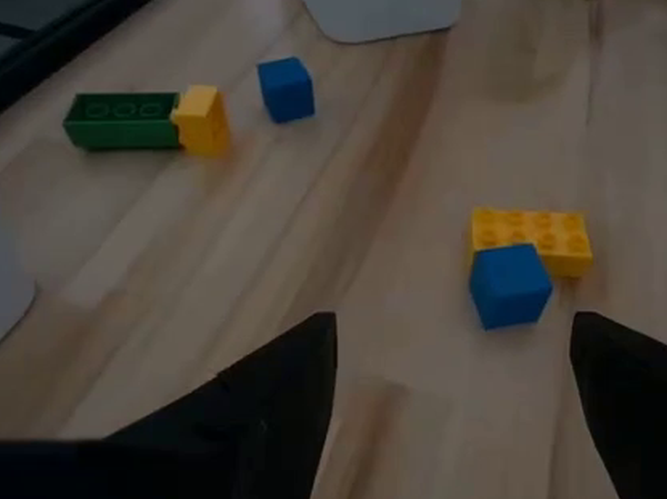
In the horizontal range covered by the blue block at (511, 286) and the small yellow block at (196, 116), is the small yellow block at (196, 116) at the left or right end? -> left
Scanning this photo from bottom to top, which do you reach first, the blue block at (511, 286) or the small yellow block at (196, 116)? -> the blue block
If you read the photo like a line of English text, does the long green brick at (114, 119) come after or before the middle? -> before
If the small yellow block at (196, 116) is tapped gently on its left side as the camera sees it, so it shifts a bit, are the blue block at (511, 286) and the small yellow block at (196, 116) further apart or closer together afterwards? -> closer together
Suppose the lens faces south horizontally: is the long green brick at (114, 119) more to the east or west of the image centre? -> east
